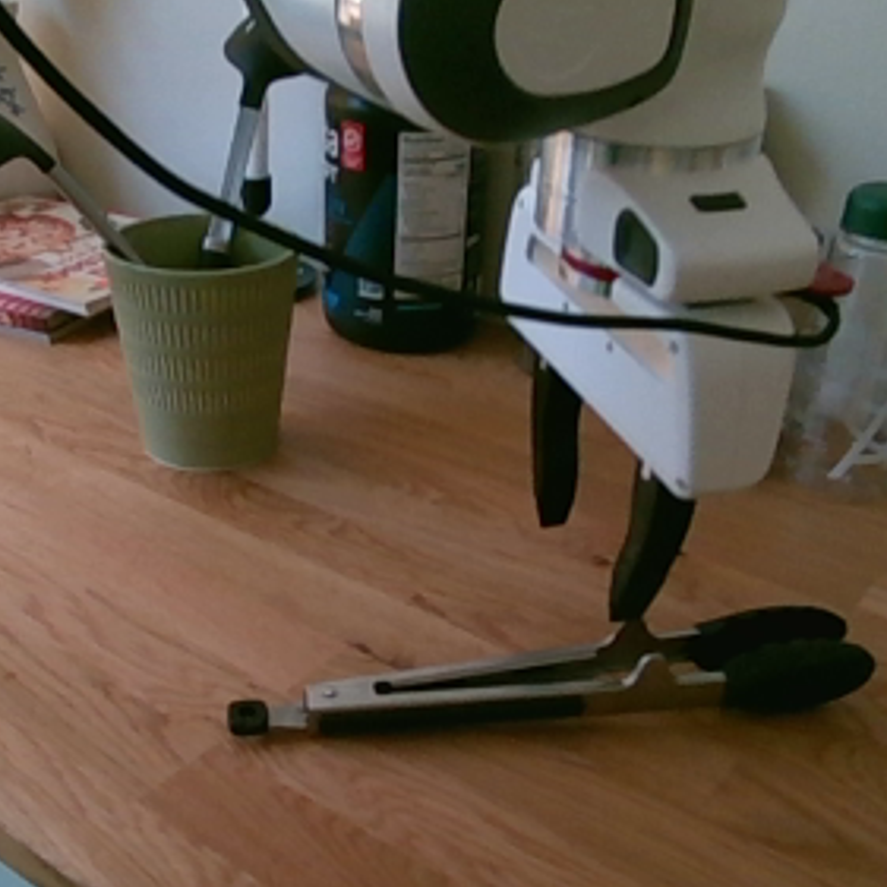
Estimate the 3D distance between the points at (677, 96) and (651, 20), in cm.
4.7
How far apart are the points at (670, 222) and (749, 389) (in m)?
0.069
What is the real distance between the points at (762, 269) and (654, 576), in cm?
16.2
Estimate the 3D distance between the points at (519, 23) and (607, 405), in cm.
18.5
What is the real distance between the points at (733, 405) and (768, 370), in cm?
1.8
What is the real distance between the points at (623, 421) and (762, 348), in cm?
7.7
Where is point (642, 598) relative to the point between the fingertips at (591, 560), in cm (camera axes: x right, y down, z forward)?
1.4, 1.7, -4.4
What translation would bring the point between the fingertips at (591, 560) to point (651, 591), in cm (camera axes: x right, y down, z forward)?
1.8, 1.4, -4.6
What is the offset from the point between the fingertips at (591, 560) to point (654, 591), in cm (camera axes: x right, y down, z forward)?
2.0, 1.4, -4.5
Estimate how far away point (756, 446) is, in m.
0.479
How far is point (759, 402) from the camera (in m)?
0.470
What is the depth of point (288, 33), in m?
0.494
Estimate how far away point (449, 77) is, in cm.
41.1
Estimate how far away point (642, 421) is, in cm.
50.9
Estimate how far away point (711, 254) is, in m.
0.447
